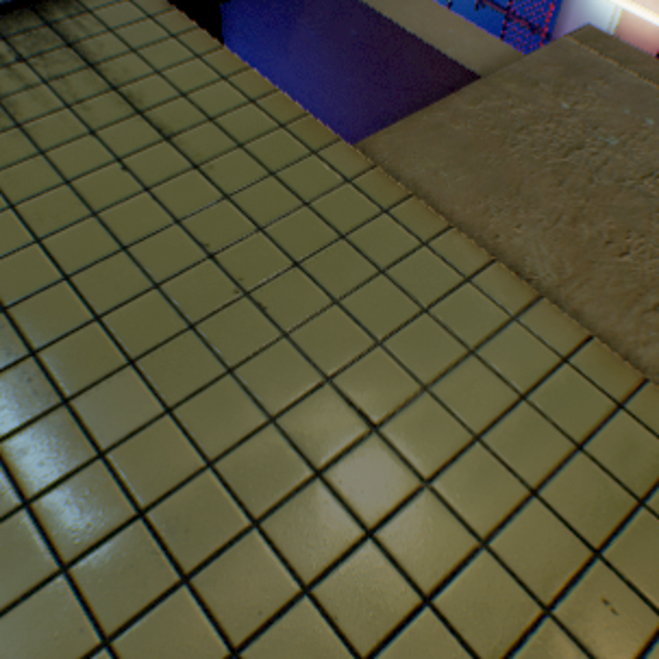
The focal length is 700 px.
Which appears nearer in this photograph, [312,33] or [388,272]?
[388,272]

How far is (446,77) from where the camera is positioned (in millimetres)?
2528

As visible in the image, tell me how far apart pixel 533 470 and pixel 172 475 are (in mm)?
657

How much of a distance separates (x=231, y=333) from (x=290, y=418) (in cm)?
23

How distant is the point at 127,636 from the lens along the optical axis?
3.76 ft

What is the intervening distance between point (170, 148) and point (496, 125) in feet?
3.08

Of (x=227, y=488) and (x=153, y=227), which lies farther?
(x=153, y=227)

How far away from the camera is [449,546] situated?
1.24 meters

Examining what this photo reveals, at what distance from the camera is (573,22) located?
14699 millimetres

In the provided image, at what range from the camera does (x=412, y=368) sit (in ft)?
4.71

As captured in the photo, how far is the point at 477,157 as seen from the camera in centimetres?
189

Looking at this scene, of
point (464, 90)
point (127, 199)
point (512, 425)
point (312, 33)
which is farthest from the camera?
point (312, 33)

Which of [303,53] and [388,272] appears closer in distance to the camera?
[388,272]

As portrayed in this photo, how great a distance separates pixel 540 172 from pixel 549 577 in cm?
109

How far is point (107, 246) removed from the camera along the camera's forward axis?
160cm

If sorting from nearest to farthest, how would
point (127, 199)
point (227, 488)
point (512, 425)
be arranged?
point (227, 488), point (512, 425), point (127, 199)

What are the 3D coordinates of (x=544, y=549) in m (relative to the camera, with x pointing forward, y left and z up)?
(1.24, -0.37, -0.37)

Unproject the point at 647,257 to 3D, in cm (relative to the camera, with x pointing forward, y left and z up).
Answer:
(170, -80, 18)

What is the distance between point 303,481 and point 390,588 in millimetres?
231

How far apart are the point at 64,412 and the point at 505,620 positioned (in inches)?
33.9

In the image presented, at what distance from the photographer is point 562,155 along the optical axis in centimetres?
191

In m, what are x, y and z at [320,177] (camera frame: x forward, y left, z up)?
(1.76, 0.02, 0.40)

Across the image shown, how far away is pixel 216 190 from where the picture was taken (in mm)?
1714
